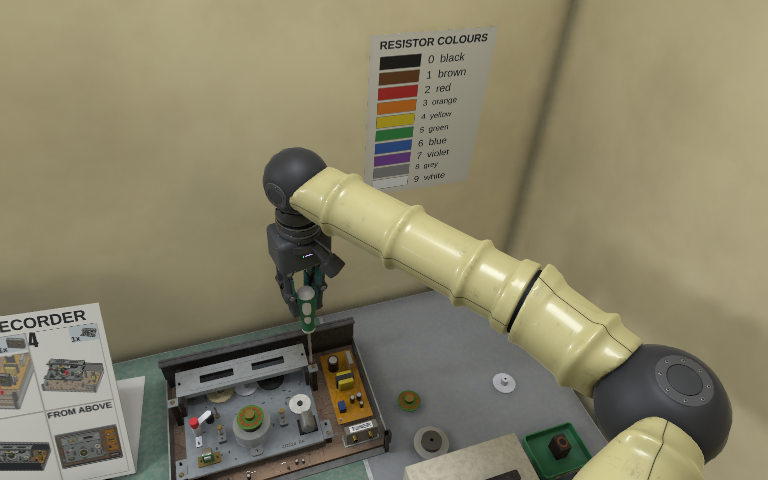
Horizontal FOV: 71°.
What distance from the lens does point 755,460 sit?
2.285 ft

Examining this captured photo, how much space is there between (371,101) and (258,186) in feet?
0.767

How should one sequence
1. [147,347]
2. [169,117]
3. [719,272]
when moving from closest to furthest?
[719,272]
[169,117]
[147,347]

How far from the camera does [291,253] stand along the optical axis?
0.747m

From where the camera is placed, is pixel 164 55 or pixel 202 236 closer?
pixel 164 55

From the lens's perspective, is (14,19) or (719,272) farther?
(719,272)

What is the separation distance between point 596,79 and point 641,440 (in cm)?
59.3

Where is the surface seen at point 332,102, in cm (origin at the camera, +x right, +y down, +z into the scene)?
(-8.0, -21.4, 84.1)

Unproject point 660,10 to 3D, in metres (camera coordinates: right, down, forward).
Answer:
(0.361, -0.299, 0.705)

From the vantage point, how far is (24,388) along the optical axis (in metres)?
0.831

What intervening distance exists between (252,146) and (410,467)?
54.9 centimetres

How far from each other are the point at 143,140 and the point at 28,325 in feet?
1.087

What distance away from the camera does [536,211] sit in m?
1.082

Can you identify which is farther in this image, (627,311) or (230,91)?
(627,311)

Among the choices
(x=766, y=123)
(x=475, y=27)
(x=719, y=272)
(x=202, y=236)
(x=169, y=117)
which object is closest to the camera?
(x=766, y=123)

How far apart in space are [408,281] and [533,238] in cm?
28.3

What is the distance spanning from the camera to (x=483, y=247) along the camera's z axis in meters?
0.582

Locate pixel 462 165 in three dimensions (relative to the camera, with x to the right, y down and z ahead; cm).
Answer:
(14.7, -14.0, 101.5)

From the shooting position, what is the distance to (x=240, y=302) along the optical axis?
1.069 m

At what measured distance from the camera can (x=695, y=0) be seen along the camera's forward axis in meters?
0.654

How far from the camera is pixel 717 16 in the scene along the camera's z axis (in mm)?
630

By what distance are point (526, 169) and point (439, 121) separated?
0.817 feet

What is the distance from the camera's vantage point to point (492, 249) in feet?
1.938
